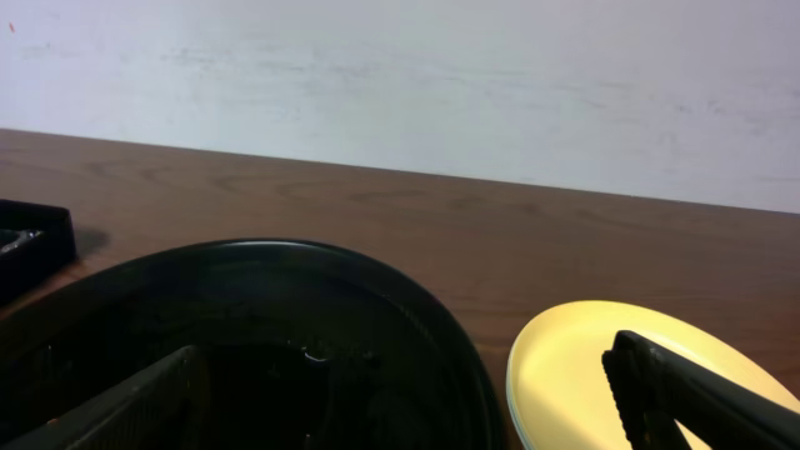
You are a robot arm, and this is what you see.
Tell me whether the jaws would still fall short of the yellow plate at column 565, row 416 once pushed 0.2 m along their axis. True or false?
false

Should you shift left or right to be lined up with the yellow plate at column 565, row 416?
It's right for the yellow plate at column 565, row 416.

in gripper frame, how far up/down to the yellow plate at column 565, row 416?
Move the gripper 0.156 m down.

